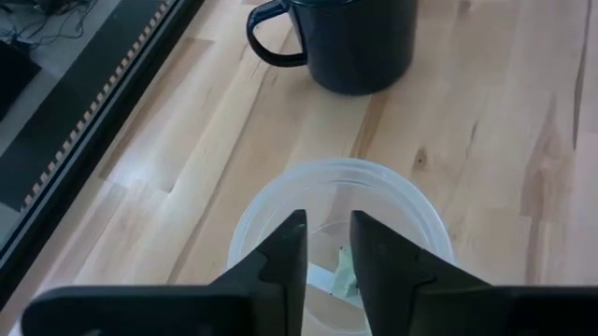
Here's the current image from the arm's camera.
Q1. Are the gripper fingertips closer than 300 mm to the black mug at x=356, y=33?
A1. Yep.

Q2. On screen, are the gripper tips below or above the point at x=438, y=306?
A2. Above.

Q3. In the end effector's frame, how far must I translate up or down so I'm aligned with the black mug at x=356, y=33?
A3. Up by 72 mm.

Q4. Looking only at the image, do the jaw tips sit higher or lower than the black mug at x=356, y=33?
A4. Lower.

